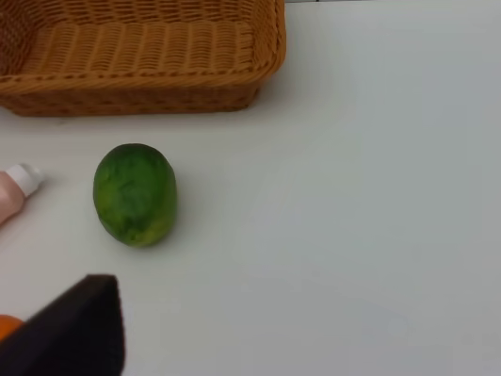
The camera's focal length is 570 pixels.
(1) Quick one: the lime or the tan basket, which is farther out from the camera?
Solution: the tan basket
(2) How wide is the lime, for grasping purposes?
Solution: approximately 0.060m
